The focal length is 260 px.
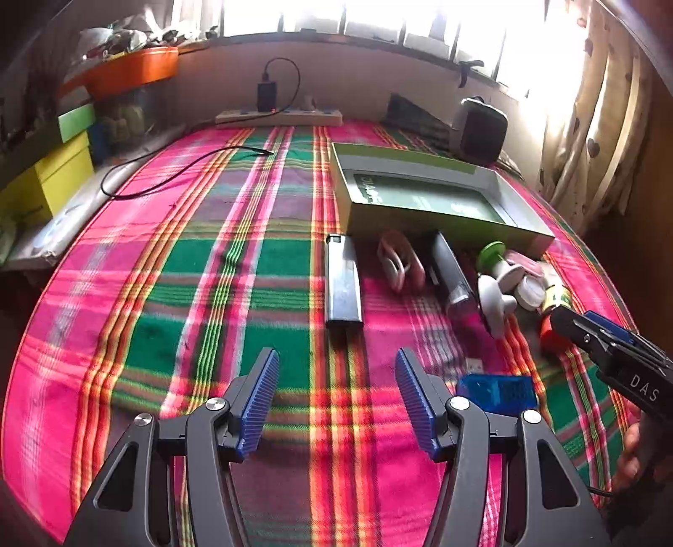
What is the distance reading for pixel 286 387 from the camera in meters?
0.12

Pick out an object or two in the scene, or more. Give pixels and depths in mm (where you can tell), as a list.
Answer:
- grey bar (342, 282): 160 mm
- dark remote (450, 269): 160 mm
- blue case (496, 393): 114 mm
- black cable (169, 179)

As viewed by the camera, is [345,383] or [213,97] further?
[213,97]

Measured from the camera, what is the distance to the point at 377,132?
460mm

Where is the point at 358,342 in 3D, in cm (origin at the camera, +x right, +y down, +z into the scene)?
(1.3, 3.2, 14.4)

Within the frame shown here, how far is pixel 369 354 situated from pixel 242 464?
89 millimetres

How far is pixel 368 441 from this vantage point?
10.7 cm

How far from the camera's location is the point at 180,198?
0.23 m

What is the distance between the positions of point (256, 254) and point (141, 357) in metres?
0.11

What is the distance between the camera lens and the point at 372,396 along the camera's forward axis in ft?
0.41

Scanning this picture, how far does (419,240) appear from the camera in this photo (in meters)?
0.20

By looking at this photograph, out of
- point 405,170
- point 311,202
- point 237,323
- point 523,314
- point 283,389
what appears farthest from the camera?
point 405,170

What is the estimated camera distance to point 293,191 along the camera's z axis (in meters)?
0.25

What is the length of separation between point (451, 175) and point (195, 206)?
31.4 cm

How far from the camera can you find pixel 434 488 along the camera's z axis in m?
0.09

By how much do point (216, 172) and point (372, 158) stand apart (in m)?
0.19

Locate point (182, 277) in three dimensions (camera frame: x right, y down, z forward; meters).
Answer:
(-0.108, -0.007, 0.160)

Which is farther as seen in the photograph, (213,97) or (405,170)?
(213,97)
